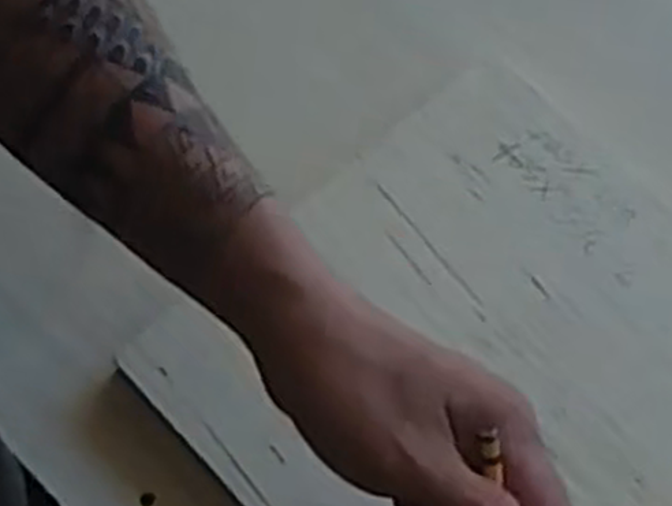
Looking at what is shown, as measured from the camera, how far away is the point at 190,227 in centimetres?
41.3

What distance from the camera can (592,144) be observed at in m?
0.598

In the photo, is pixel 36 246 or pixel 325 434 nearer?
pixel 325 434

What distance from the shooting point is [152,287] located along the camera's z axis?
0.547 meters

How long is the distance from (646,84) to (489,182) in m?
0.114

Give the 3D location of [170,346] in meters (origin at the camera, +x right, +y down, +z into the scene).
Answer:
(-0.085, 0.048, 0.539)

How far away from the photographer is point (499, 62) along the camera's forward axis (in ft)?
2.046

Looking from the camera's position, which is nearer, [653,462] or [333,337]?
[333,337]

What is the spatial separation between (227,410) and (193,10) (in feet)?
0.825

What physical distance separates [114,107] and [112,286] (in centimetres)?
16.3

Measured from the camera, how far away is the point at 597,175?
0.591 meters

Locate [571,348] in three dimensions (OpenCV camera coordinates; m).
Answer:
(0.123, 0.050, 0.549)

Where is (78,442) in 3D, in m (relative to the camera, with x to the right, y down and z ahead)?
(-0.133, 0.098, 0.539)

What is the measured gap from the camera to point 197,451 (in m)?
0.529

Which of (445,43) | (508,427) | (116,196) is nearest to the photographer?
(508,427)

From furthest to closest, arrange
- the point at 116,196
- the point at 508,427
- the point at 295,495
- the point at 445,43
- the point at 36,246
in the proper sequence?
the point at 445,43 > the point at 36,246 > the point at 295,495 > the point at 116,196 > the point at 508,427

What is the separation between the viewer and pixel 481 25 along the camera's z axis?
2.097ft

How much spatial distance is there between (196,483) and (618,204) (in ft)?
0.896

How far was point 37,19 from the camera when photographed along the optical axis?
0.408 meters

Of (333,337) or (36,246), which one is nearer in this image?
(333,337)

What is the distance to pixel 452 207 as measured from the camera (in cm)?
58.1

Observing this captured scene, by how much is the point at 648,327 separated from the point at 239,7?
0.303m

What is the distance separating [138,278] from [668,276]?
0.919 feet
